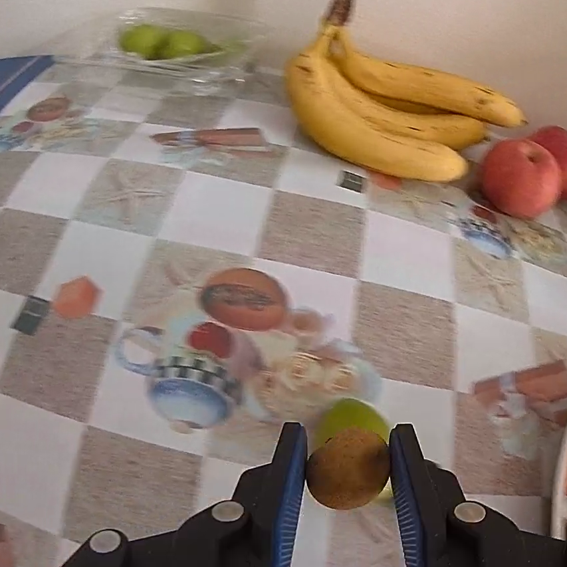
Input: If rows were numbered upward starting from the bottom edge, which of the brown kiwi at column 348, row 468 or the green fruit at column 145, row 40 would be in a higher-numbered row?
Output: the green fruit
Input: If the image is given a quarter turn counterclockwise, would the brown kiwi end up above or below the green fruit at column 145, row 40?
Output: above
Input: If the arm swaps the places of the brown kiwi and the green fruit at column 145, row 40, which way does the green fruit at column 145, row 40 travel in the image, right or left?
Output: right
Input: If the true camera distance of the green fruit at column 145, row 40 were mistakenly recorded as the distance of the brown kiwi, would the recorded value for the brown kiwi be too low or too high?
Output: too high
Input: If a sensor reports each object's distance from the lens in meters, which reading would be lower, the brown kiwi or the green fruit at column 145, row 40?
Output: the brown kiwi
